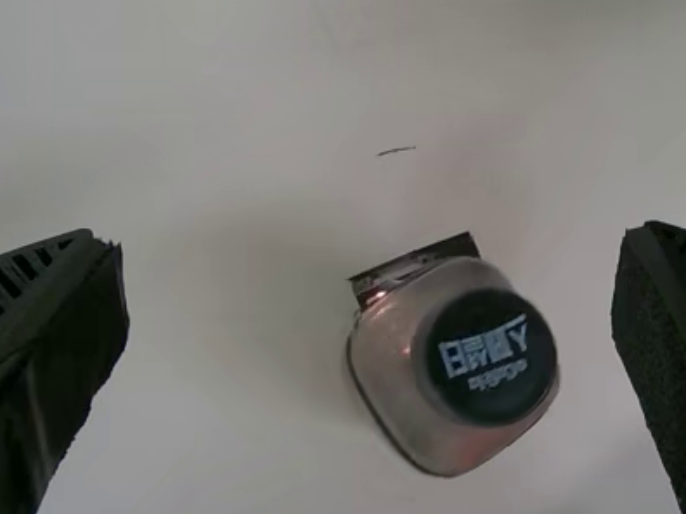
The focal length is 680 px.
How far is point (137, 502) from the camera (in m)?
0.31
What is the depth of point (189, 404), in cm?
32.4
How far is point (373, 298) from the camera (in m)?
0.35
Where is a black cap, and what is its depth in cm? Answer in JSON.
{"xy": [491, 353], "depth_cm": 18.8}
